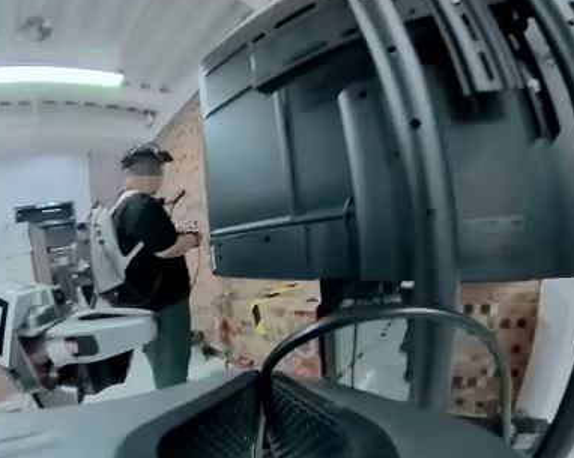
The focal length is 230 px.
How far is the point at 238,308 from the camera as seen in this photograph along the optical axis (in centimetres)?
94.5

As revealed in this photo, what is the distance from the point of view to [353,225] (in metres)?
0.352

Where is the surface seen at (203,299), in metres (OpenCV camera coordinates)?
(-0.752, 0.626, 1.890)

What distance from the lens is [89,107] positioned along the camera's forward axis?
1863mm

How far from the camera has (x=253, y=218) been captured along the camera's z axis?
18.70 inches

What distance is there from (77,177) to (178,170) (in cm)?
193.0

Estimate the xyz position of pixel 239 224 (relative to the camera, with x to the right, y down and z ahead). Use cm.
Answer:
(-10.4, -1.1, 49.7)

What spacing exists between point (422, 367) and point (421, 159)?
8.23 inches

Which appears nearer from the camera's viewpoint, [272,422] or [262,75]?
[272,422]

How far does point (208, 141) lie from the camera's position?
57.4 cm

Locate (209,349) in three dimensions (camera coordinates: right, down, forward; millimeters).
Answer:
(-734, 1133, 1886)

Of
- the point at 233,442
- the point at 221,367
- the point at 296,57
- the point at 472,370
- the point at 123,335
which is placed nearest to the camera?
the point at 233,442

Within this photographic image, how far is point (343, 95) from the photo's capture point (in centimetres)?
34.9

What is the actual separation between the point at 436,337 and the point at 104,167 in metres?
3.810

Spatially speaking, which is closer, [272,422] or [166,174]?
[272,422]

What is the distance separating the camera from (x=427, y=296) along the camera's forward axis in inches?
7.89

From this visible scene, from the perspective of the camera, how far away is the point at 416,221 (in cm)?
21.4

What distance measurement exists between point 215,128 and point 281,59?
0.272 meters

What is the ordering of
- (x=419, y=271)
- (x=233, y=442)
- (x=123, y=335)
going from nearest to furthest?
(x=233, y=442)
(x=123, y=335)
(x=419, y=271)

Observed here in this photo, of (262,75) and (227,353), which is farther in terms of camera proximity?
(227,353)

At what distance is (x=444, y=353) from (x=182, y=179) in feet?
7.184

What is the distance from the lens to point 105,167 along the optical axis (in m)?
2.678

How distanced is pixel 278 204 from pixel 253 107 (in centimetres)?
23.3
